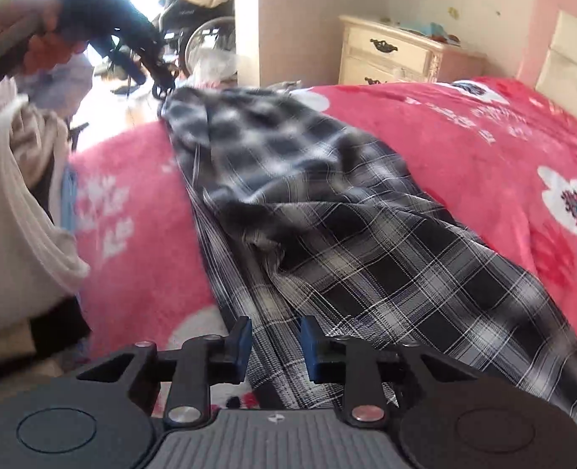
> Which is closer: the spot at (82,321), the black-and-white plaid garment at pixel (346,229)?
the spot at (82,321)
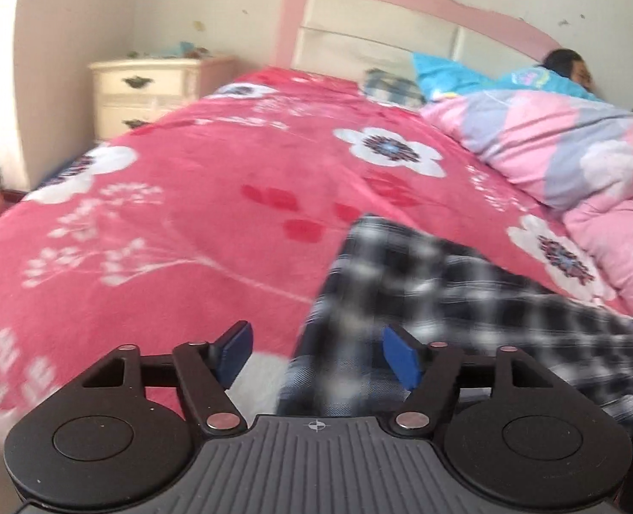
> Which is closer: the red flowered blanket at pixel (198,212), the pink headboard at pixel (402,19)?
the red flowered blanket
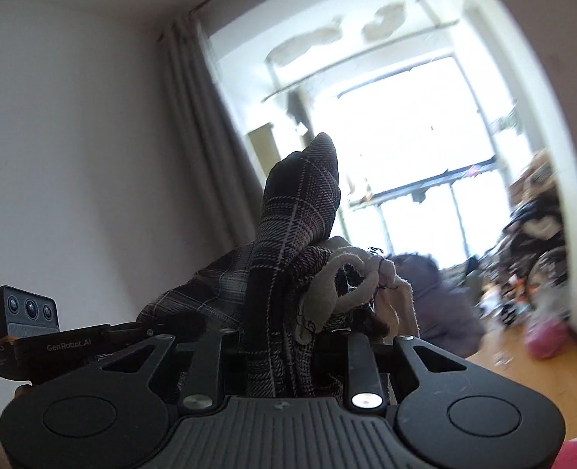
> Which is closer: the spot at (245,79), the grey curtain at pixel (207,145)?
the grey curtain at pixel (207,145)
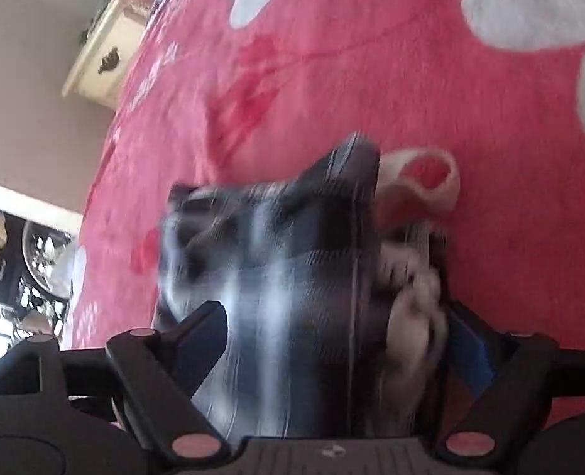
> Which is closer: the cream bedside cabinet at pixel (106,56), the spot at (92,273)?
the spot at (92,273)
